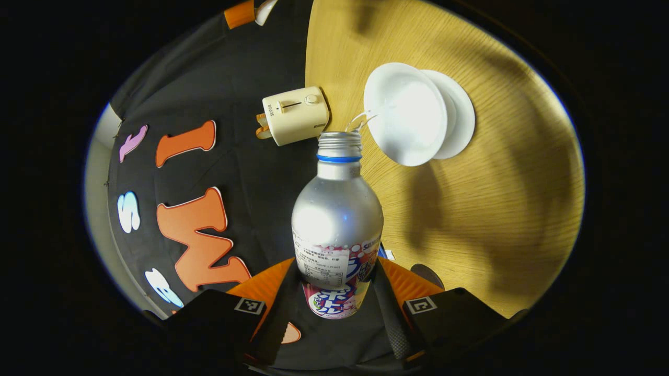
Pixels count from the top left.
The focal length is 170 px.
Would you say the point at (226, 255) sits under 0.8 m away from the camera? yes
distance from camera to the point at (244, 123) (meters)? I'd say 0.458 m.
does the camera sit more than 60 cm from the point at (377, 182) no
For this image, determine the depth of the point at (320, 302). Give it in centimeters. The camera is 11.1 cm from the point at (320, 302).
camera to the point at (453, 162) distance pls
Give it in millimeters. Close to 143 mm.
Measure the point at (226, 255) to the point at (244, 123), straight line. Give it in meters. Looks like 0.526 m.
